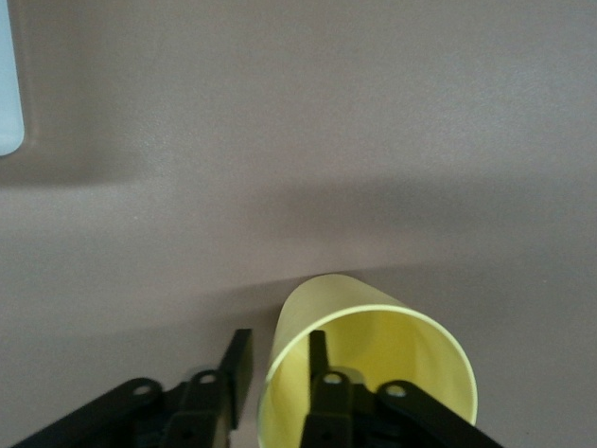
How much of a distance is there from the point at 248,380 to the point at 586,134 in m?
0.221

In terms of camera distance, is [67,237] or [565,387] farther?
[565,387]

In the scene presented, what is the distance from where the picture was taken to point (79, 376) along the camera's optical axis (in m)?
0.196

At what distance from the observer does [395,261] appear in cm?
20.2

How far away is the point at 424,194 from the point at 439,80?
0.060m

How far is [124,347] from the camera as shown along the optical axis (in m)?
0.196

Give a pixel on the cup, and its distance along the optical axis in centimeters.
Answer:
(375, 360), 18.9 centimeters

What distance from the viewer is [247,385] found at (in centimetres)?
15.5

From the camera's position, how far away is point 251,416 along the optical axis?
0.206 metres

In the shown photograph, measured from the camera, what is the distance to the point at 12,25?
175 millimetres

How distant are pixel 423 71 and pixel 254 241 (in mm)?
125

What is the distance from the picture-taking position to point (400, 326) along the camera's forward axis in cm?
17.8

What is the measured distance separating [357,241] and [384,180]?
36 mm

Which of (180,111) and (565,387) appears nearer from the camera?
(180,111)

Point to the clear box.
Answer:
(7,81)

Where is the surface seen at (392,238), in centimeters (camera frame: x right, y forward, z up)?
(5.1, 20.0, -0.8)

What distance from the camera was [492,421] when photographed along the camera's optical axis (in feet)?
0.715

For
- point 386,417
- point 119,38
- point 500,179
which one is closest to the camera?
point 386,417

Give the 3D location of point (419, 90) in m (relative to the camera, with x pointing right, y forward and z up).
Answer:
(0.064, 0.192, 0.070)
